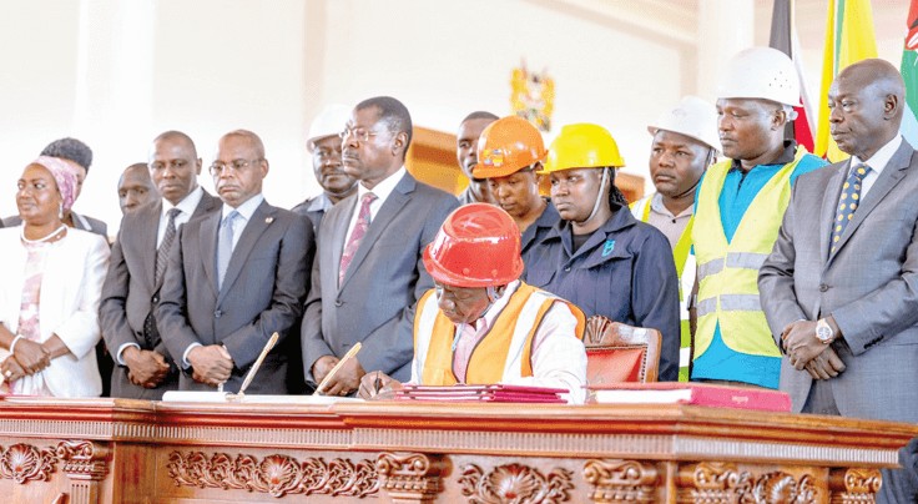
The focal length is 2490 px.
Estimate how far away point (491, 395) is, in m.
5.322
